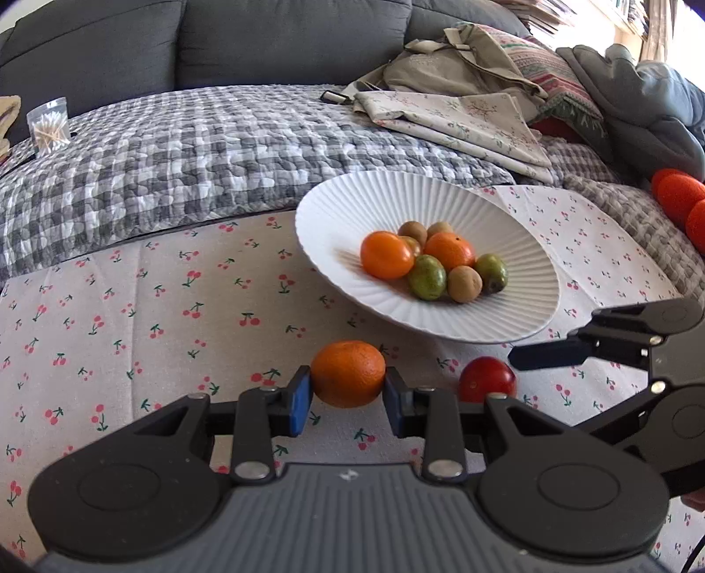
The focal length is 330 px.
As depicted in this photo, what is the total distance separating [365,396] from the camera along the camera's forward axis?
0.455 ft

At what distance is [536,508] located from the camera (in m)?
0.043

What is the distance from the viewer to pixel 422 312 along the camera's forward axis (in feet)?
0.667

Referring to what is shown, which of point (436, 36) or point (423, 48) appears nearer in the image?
point (423, 48)

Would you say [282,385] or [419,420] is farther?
[282,385]

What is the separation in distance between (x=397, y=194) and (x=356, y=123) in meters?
0.157

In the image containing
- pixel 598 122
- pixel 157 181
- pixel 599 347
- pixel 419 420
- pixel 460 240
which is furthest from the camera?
pixel 598 122

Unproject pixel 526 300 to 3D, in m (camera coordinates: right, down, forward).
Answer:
(0.135, 0.003, 0.222)

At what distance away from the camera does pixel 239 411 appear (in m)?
0.086

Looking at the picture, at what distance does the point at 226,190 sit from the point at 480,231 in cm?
24.7

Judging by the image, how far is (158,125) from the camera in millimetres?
320

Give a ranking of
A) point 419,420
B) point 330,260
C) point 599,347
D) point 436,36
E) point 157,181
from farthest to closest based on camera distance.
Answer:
point 436,36
point 157,181
point 330,260
point 599,347
point 419,420

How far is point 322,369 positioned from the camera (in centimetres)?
14.3

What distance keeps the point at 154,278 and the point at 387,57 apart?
0.766 meters

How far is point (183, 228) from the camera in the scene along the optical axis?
28.3 centimetres

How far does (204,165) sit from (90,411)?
0.245 metres

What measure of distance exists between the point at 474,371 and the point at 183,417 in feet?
0.513

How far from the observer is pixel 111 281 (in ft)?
0.745

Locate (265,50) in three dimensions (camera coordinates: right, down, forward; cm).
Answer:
(-19.1, -56.6, 57.9)

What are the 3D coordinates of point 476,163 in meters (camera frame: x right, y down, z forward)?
(0.174, -0.180, 0.396)

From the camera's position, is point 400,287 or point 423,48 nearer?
point 400,287

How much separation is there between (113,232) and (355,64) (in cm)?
68.3

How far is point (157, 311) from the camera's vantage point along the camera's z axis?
21.3cm
